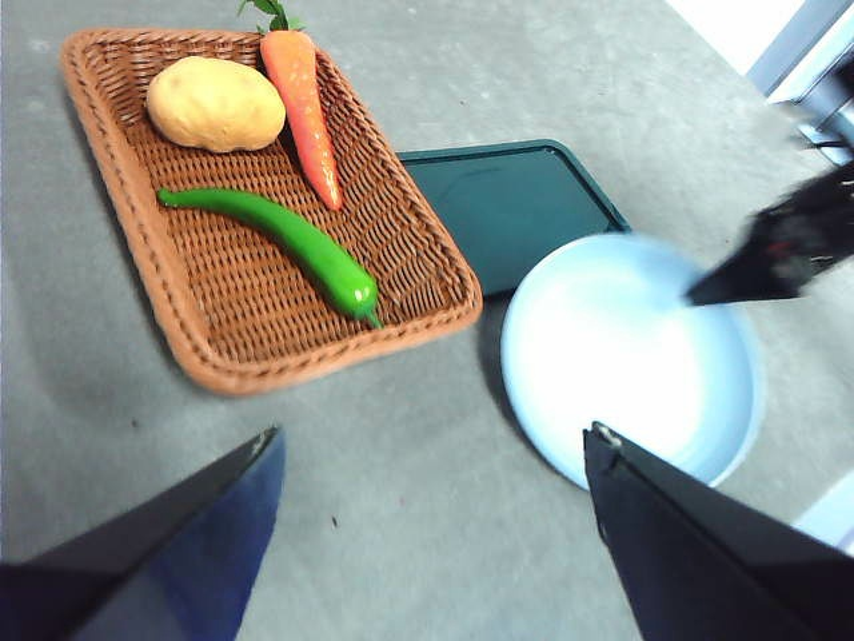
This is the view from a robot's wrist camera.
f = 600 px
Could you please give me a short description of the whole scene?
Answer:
A brown wicker basket holding a potato, a carrot and a long green pepper sits on a grey surface. Beside it are a dark green tray and a round, pale blue-white bowl. Dark gripper fingers reach in from the bottom of the view, and another dark, blurry object extends over the bowl from the right.
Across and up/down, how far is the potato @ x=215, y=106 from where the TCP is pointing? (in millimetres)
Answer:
Correction is 151 mm left and 64 mm up.
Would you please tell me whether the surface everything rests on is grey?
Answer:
Yes, the surface is grey.
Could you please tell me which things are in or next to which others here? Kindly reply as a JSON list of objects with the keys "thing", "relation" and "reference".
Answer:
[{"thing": "potato", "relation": "in", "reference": "basket"}, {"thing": "carrot", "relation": "in", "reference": "basket"}, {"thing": "green pepper", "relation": "in", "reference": "basket"}, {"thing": "dark tray", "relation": "next to", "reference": "basket"}, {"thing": "pale blue-white bowl", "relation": "next to", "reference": "dark tray"}]
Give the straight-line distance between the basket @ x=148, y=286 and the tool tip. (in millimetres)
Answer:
245 mm, roughly.
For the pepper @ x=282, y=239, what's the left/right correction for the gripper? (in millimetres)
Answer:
106 mm left.
